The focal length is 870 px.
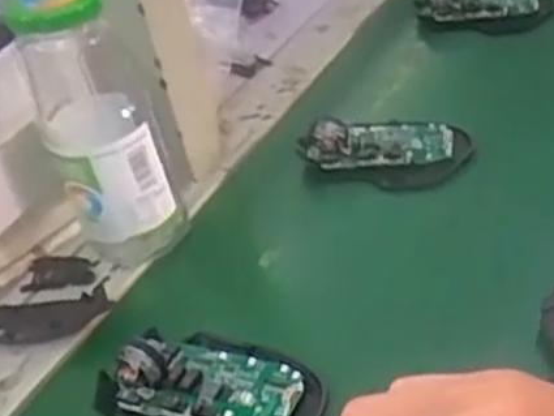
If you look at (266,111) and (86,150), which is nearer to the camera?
(86,150)

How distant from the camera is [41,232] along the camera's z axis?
1.848 feet

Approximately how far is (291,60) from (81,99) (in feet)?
0.730

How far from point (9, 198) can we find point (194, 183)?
0.389 feet

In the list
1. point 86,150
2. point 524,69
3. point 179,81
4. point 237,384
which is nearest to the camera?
point 237,384

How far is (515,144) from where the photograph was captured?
59.1cm

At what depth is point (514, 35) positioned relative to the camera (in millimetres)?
696

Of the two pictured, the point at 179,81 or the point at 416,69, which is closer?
the point at 179,81

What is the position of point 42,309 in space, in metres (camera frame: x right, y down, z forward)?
(-0.130, 0.058, 0.520)

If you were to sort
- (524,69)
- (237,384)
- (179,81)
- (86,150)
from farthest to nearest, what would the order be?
(524,69) → (179,81) → (86,150) → (237,384)

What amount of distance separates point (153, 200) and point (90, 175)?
3.8 cm

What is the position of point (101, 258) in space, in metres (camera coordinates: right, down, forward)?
(-0.104, 0.031, 0.549)

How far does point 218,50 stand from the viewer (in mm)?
642

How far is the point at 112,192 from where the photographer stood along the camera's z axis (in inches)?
19.75

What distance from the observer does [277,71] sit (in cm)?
69.8

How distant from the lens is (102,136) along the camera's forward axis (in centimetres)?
52.4

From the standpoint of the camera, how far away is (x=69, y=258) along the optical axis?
55.3cm

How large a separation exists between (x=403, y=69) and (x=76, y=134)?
0.917ft

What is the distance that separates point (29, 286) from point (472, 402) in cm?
36.9

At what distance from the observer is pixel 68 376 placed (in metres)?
0.519

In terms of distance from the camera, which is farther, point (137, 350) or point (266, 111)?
point (266, 111)

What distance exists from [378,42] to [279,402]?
36.1cm

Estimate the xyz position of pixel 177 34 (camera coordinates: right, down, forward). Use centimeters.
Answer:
(-6.3, -11.3, 58.8)
